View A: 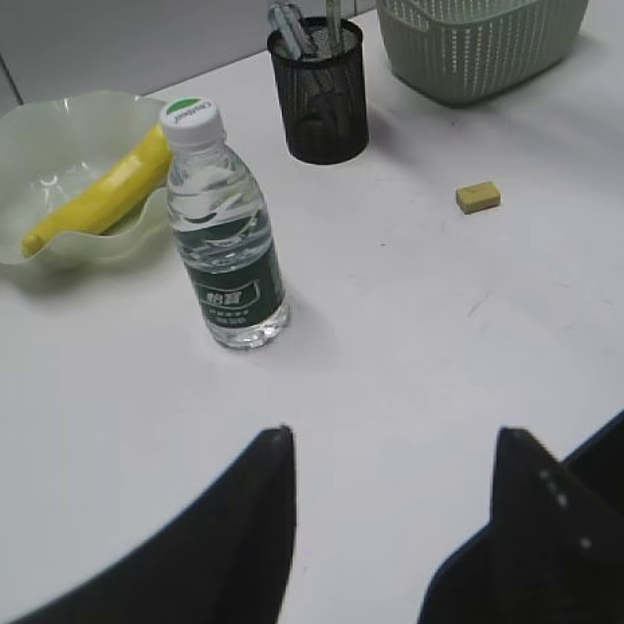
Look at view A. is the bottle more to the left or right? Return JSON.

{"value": "left"}

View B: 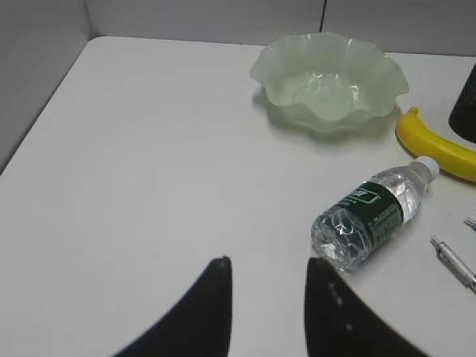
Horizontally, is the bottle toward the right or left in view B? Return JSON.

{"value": "right"}

